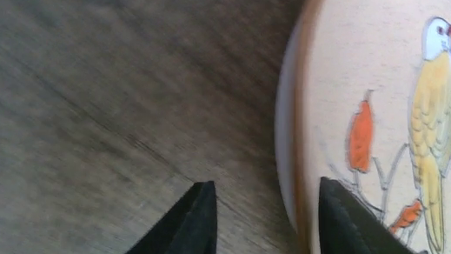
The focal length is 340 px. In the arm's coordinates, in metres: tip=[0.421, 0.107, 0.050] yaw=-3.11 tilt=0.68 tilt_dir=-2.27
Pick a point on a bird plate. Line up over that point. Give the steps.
Bird plate: at (416, 95)
Where the gripper would land: (219, 173)
Error right in the picture ~ 0.078 m
Error up in the picture ~ 0.030 m
Picture right, in the arm's axes = (cos(yaw), sin(yaw)) = (cos(-3.11), sin(-3.11)) = (-1.000, -0.032)
Picture up, in the arm's axes = (-sin(yaw), cos(yaw)) = (0.032, -1.000)
Move = error right * picture right + error up * picture up = 0.078 * (-1.000, -0.032) + 0.030 * (0.032, -1.000) = (-0.077, -0.032) m
Goal = tip + move = (0.421, 0.107) + (-0.077, -0.032) = (0.344, 0.075) m
Distance to move = sqrt((-0.077)**2 + (-0.032)**2) = 0.083 m
Already lined up (within 0.02 m)? 0.083 >= 0.02, so no
